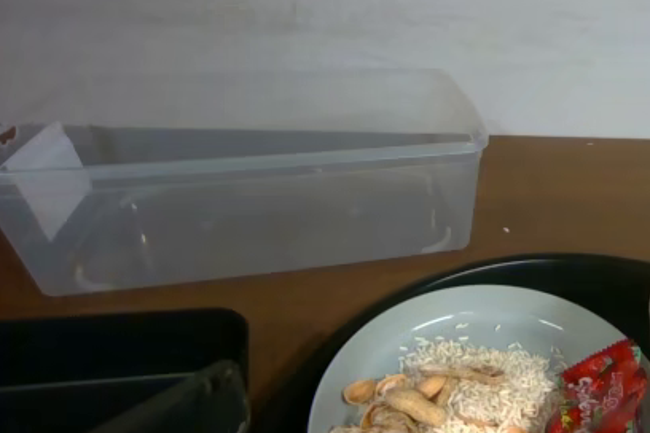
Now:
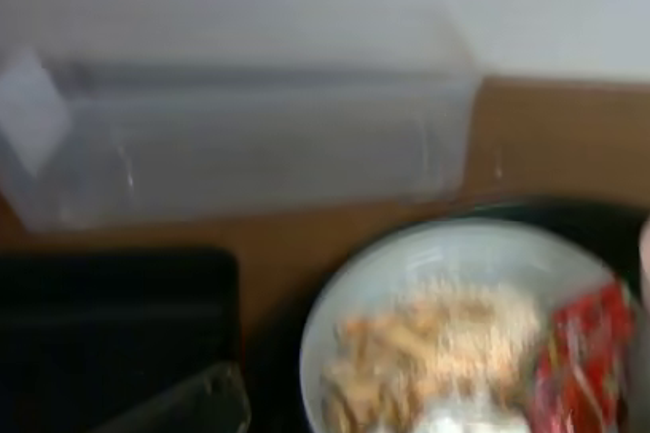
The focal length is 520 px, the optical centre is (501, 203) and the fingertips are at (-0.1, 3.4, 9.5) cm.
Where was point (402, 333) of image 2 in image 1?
[411, 396]
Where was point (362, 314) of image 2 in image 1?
[370, 378]
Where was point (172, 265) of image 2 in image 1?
[183, 328]
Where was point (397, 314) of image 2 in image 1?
[405, 376]
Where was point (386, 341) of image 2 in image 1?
[395, 405]
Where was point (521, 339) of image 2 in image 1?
[532, 402]
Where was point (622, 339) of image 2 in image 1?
[635, 402]
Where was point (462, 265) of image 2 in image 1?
[471, 324]
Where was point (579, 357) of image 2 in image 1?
[590, 420]
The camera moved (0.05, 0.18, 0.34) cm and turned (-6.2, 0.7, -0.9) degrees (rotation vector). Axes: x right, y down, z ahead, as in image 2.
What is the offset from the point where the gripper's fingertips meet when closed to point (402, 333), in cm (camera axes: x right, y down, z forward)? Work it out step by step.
In image 1: (411, 396)
Lens distortion: small
Corrected for the turn = (411, 396) rotated by (6.2, -0.7, 0.9) degrees = (405, 333)
Parallax in x = 405 − 402 = 3 px, too small to triangulate
Depth by eye ≈ 26.0 cm
Right of the camera = (x − centre x) × depth ÷ focal length = (402 − 501) × 26.0 ÷ 520 = -5.0 cm
Down from the camera = (y − centre y) × depth ÷ focal length = (333 − 203) × 26.0 ÷ 520 = 6.5 cm
From the fingertips = (right, down, depth) − fingertips = (-5.0, 6.5, 26.0) − (-0.1, 3.4, 9.5) = (-4.9, 3.1, 16.5) cm
Between the fingers? no
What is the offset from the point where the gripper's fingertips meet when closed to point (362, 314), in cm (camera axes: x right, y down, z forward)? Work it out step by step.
In image 1: (370, 378)
Lens distortion: small
Corrected for the turn = (370, 378) rotated by (6.2, -0.7, 0.9) degrees = (365, 316)
Parallax in x = 365 − 362 = 3 px, too small to triangulate
Depth by eye ≈ 29.7 cm
Right of the camera = (x − centre x) × depth ÷ focal length = (362 − 501) × 29.7 ÷ 520 = -7.9 cm
Down from the camera = (y − centre y) × depth ÷ focal length = (314 − 203) × 29.7 ÷ 520 = 6.3 cm
From the fingertips = (right, down, depth) − fingertips = (-7.9, 6.3, 29.7) − (-0.1, 3.4, 9.5) = (-7.8, 2.9, 20.2) cm
Between the fingers? no
